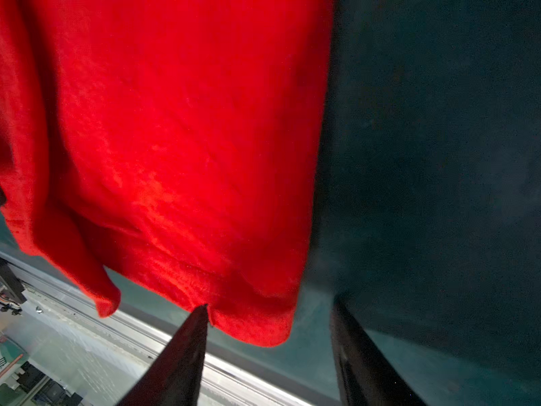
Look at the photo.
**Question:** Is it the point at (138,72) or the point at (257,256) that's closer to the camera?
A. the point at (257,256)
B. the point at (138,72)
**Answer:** B

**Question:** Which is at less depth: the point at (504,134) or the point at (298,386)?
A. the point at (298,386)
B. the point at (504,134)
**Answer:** B

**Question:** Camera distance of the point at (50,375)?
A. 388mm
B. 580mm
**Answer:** B

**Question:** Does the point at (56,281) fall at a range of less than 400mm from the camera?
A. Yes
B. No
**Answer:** A

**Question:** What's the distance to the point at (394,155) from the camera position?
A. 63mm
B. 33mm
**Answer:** A

